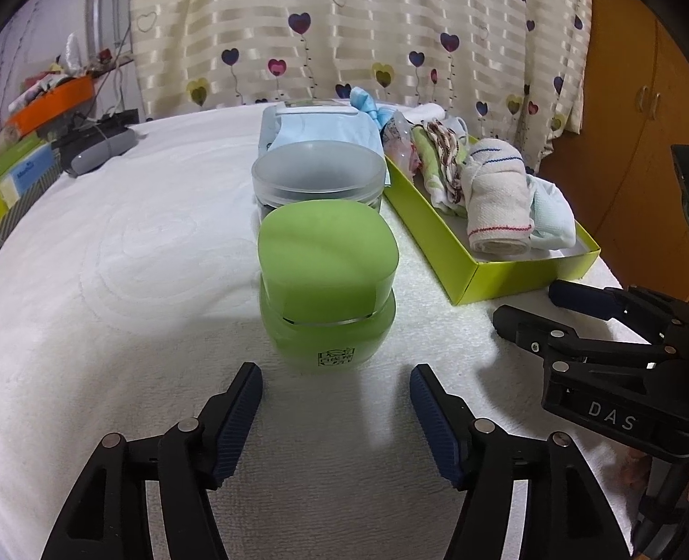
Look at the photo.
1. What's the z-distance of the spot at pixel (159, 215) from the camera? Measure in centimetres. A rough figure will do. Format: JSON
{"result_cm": 20}
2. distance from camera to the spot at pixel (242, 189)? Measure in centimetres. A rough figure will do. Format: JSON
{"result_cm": 23}
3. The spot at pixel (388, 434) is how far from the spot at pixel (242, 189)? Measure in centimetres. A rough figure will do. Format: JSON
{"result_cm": 22}
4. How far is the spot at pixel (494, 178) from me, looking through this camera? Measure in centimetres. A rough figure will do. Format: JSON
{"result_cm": 15}
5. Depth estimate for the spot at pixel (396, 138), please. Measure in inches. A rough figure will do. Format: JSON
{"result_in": 8}
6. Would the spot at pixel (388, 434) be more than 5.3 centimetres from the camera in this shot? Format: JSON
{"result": true}
